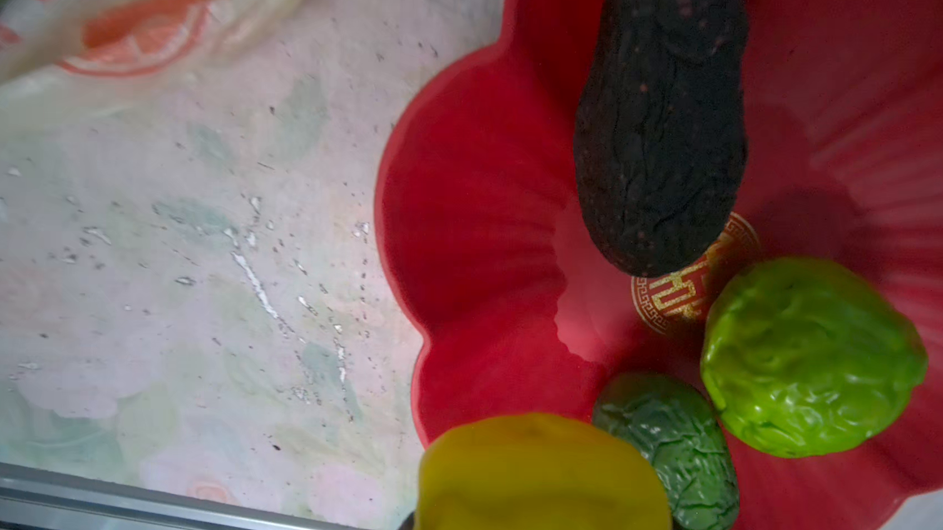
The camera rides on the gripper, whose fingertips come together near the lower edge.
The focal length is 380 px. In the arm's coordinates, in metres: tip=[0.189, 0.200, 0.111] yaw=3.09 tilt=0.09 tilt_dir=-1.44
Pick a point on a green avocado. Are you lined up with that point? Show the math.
Green avocado: at (673, 455)
Where the gripper would land: (534, 348)
Error right in the image ≈ 0.055 m
Error up in the image ≈ -0.022 m
Image right, in the arm's axes = (cos(yaw), sin(yaw)) = (cos(3.09), sin(3.09)) = (-0.999, 0.052)
Image up, in the arm's axes = (-sin(yaw), cos(yaw)) = (-0.052, -0.999)
Move = error right * image right + error up * image up = 0.055 * (-0.999, 0.052) + (-0.022) * (-0.052, -0.999) = (-0.054, 0.025) m
Goal = tip + move = (0.189, 0.200) + (-0.054, 0.025) = (0.135, 0.225) m
Length of the move = sqrt((-0.054)^2 + 0.025^2) = 0.060 m
Lined up (within 0.02 m)? 0.060 >= 0.02, so no
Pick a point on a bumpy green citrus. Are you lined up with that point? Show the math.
Bumpy green citrus: at (810, 357)
Where the gripper would land: (534, 348)
Error right in the image ≈ 0.092 m
Error up in the image ≈ 0.023 m (as if seen from straight overhead; perspective puts the point's pixel below the landing spot)
Image right, in the arm's axes = (cos(yaw), sin(yaw)) = (cos(3.09), sin(3.09)) = (-0.999, 0.052)
Image up, in the arm's axes = (-sin(yaw), cos(yaw)) = (-0.052, -0.999)
Move = error right * image right + error up * image up = 0.092 * (-0.999, 0.052) + 0.023 * (-0.052, -0.999) = (-0.093, -0.018) m
Goal = tip + move = (0.189, 0.200) + (-0.093, -0.018) = (0.096, 0.182) m
Length of the move = sqrt((-0.093)^2 + (-0.018)^2) = 0.095 m
Lined up (within 0.02 m)? 0.095 >= 0.02, so no
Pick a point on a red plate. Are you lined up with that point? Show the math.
Red plate: at (482, 195)
Where the gripper would land: (534, 348)
Error right in the image ≈ -0.019 m
Error up in the image ≈ 0.067 m
Image right, in the arm's axes = (cos(yaw), sin(yaw)) = (cos(3.09), sin(3.09)) = (-0.999, 0.052)
Image up, in the arm's axes = (-sin(yaw), cos(yaw)) = (-0.052, -0.999)
Move = error right * image right + error up * image up = -0.019 * (-0.999, 0.052) + 0.067 * (-0.052, -0.999) = (0.015, -0.068) m
Goal = tip + move = (0.189, 0.200) + (0.015, -0.068) = (0.204, 0.132) m
Length of the move = sqrt(0.015^2 + (-0.068)^2) = 0.070 m
Lined up (within 0.02 m)? 0.070 >= 0.02, so no
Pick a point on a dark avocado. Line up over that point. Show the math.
Dark avocado: at (660, 125)
Where the gripper would land: (534, 348)
Error right in the image ≈ 0.035 m
Error up in the image ≈ 0.088 m
Image right, in the arm's axes = (cos(yaw), sin(yaw)) = (cos(3.09), sin(3.09)) = (-0.999, 0.052)
Image up, in the arm's axes = (-sin(yaw), cos(yaw)) = (-0.052, -0.999)
Move = error right * image right + error up * image up = 0.035 * (-0.999, 0.052) + 0.088 * (-0.052, -0.999) = (-0.040, -0.086) m
Goal = tip + move = (0.189, 0.200) + (-0.040, -0.086) = (0.149, 0.114) m
Length of the move = sqrt((-0.040)^2 + (-0.086)^2) = 0.095 m
Lined up before moving (within 0.02 m)? 0.095 >= 0.02, so no
